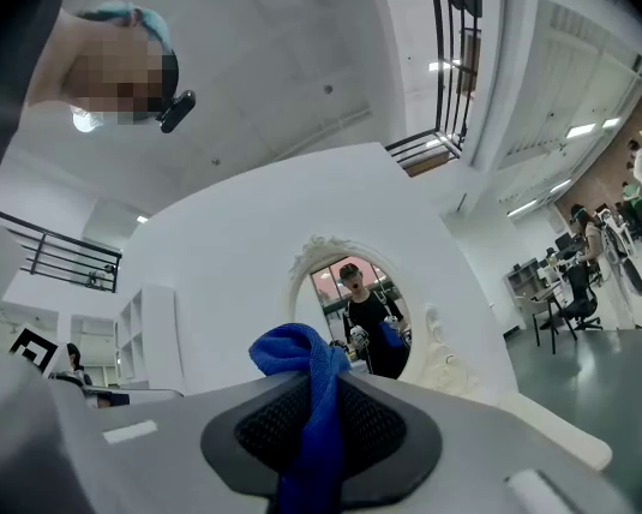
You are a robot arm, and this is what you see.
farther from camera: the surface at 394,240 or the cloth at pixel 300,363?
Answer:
the surface at 394,240
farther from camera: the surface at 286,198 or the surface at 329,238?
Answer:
the surface at 286,198
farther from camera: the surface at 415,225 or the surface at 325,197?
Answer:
the surface at 325,197
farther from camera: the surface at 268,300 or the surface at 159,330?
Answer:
the surface at 159,330
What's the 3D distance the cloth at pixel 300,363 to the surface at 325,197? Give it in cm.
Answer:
~86.7 centimeters
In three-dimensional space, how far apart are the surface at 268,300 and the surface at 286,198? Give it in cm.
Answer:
~55.4 centimeters
